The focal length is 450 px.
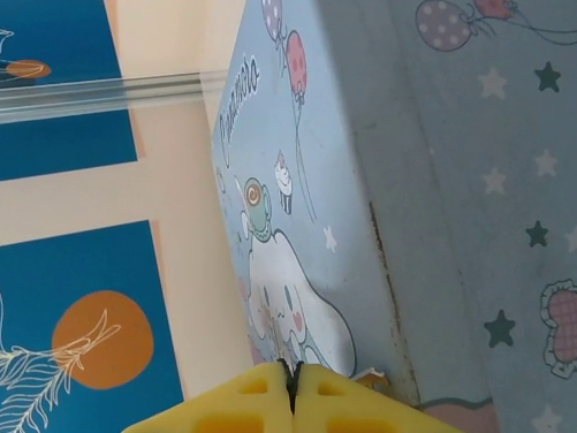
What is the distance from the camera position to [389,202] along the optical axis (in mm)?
96

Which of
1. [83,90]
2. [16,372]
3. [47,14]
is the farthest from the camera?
[83,90]

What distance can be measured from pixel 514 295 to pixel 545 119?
43 millimetres

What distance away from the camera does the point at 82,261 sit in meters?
0.76

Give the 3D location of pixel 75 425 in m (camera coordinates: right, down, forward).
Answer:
(-0.347, 0.340, 0.723)

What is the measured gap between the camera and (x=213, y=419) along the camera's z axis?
7.0cm

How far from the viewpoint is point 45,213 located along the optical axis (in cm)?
75.7

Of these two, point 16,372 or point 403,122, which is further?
point 16,372

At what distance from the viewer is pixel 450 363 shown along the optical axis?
95 millimetres

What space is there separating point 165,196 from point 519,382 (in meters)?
0.76

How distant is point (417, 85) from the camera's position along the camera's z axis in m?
0.10

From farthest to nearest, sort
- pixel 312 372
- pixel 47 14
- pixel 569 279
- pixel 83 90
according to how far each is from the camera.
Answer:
pixel 83 90, pixel 47 14, pixel 569 279, pixel 312 372

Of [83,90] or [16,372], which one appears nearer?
[16,372]

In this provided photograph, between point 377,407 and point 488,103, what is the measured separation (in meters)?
0.07

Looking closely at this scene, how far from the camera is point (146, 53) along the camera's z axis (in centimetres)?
71.5

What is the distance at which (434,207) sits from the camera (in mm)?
98

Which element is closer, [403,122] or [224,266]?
[403,122]

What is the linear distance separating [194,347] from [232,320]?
0.08m

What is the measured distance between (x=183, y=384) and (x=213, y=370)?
5.5cm

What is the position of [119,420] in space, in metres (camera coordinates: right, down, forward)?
(-0.281, 0.340, 0.739)

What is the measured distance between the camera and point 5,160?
752 millimetres

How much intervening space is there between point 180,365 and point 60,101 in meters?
0.49

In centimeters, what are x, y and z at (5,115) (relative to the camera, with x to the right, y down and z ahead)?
(-47.2, -16.8, 75.2)
